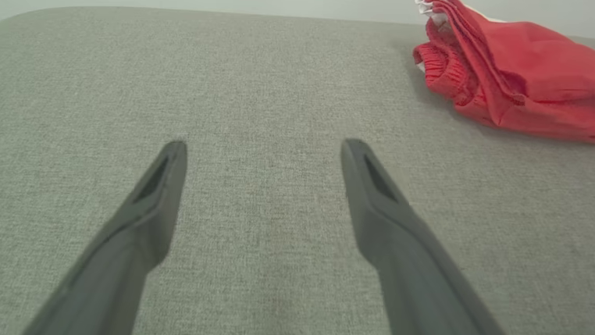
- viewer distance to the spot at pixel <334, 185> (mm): 236
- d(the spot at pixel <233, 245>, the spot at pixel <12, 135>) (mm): 179
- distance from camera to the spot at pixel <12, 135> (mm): 240
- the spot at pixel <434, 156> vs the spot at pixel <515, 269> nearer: spot at pixel <515, 269>
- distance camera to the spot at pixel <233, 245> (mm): 203
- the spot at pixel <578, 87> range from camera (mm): 269
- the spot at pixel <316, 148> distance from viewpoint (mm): 257
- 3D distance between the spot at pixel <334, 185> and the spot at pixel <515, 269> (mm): 106
